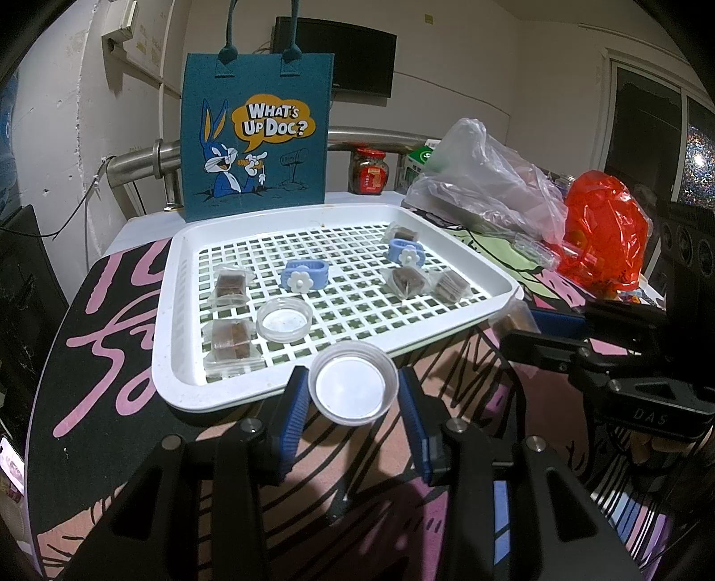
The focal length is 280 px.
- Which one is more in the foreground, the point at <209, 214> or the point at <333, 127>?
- the point at <209, 214>
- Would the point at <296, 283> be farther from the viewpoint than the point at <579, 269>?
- no
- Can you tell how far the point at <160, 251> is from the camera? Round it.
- 0.29 meters
